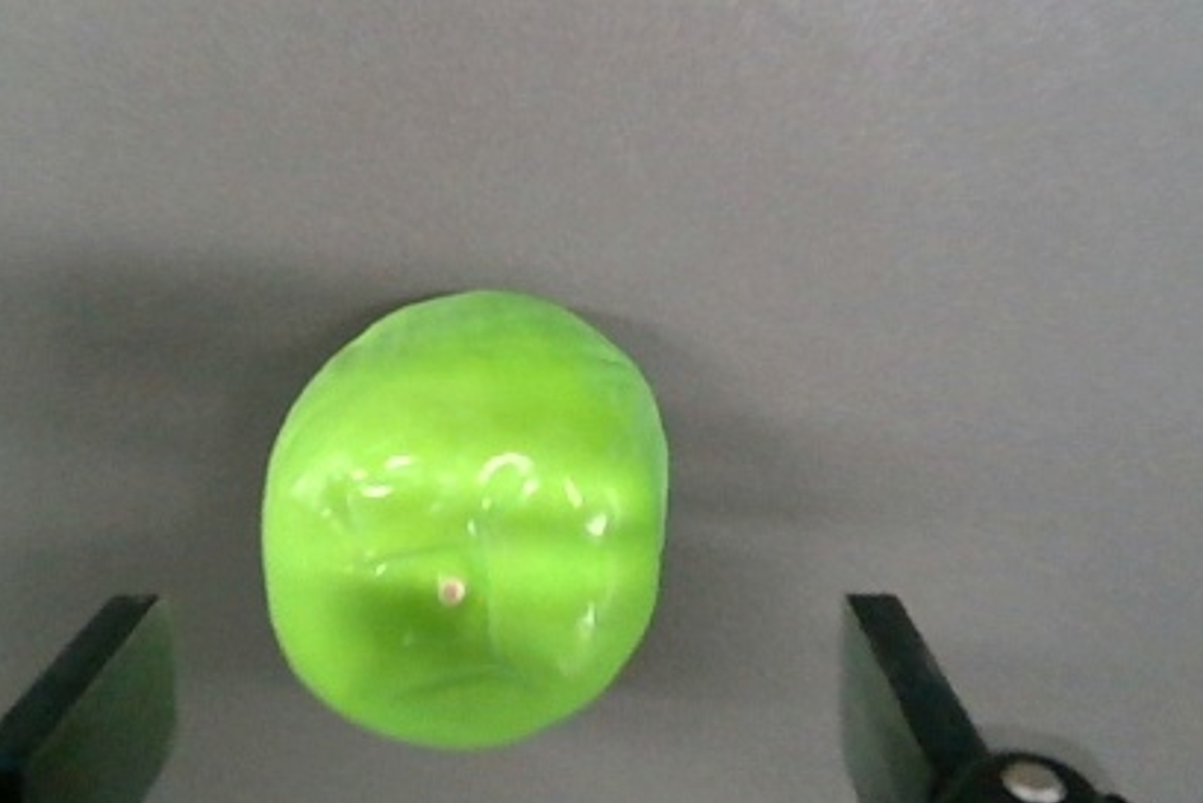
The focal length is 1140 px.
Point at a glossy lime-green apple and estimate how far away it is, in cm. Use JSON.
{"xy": [469, 466], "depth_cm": 17.7}
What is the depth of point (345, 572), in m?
0.174
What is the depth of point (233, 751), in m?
0.252
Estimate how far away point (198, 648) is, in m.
0.250
